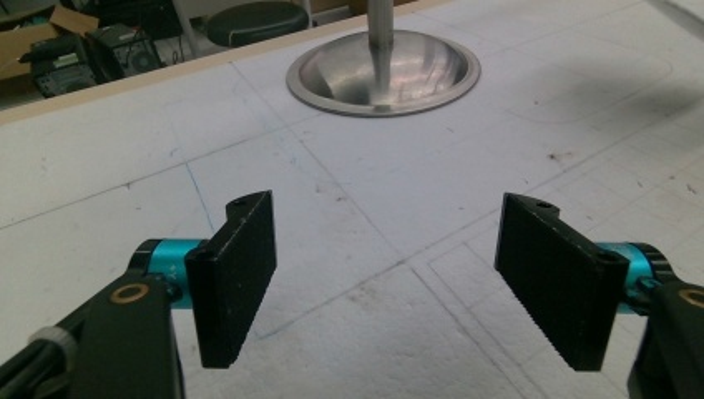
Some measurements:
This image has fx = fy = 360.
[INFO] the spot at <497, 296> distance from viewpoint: 13cm
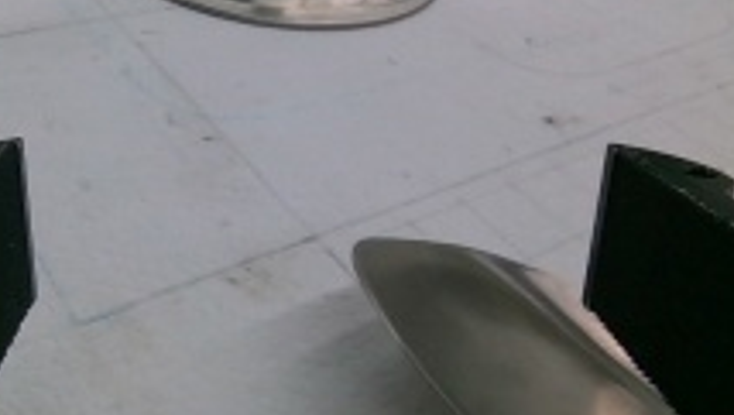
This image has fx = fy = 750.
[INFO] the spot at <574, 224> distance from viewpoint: 22cm
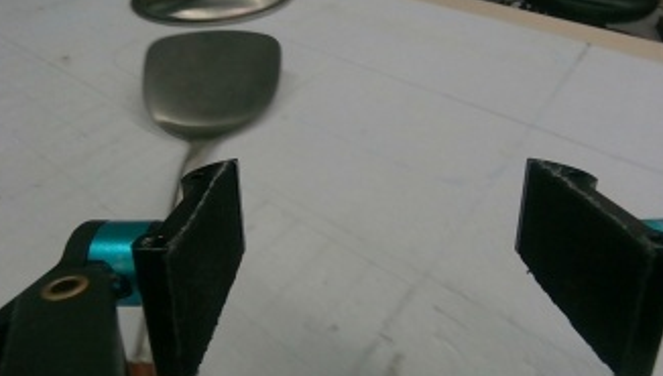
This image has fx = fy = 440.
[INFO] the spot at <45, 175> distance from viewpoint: 22cm
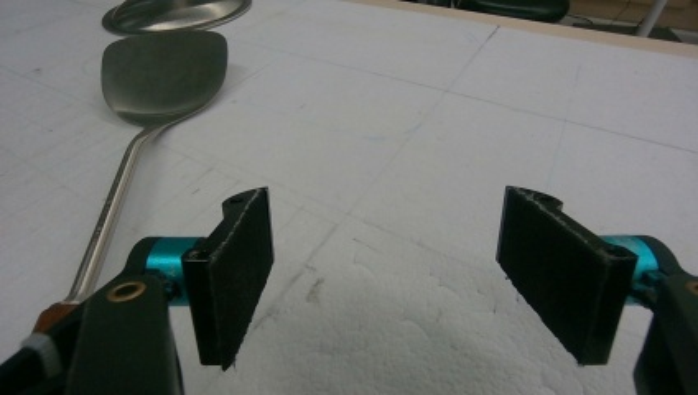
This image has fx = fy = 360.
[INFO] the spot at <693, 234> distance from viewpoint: 15cm
